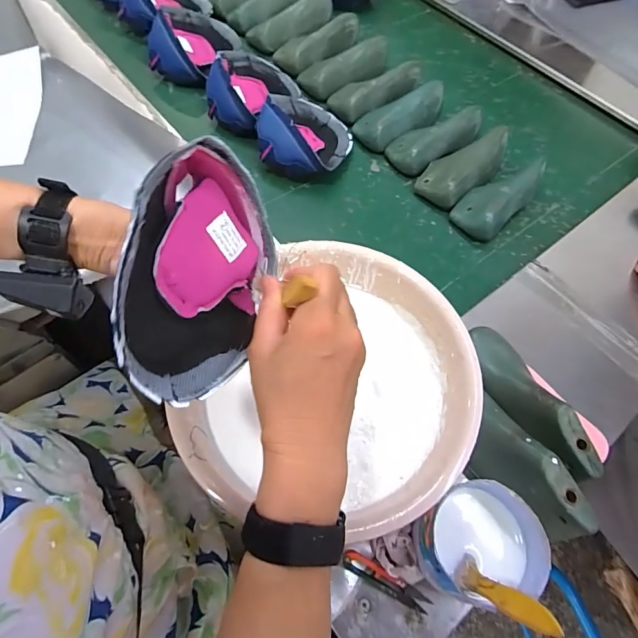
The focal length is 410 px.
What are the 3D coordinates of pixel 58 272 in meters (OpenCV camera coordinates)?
(-0.219, -0.039, 0.344)

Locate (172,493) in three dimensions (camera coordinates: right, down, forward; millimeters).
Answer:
(-176, 209, 492)

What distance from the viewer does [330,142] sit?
0.807 m

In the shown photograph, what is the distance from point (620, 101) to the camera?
933 mm

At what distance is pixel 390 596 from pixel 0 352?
1.822 feet

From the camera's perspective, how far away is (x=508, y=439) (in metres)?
0.447

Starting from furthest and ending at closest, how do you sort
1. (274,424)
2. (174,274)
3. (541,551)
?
(541,551) → (174,274) → (274,424)

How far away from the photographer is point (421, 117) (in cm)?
81.0

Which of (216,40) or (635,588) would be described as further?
(216,40)

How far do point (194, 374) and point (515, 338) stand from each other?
0.493m

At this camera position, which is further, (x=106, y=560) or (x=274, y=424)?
(x=106, y=560)

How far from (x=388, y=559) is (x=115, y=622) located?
25.1 cm

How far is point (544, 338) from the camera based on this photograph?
0.600 metres

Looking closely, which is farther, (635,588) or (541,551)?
(635,588)

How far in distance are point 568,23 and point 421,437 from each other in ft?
3.910

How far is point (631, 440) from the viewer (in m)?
0.625

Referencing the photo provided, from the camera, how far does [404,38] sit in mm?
1015

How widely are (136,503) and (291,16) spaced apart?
101.1 cm

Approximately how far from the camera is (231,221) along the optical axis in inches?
12.82

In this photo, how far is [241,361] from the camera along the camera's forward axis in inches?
12.69

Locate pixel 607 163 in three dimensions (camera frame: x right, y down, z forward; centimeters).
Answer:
(58.2, -31.4, 82.7)

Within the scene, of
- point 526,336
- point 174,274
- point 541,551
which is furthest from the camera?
point 526,336

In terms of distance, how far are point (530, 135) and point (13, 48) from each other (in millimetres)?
1041
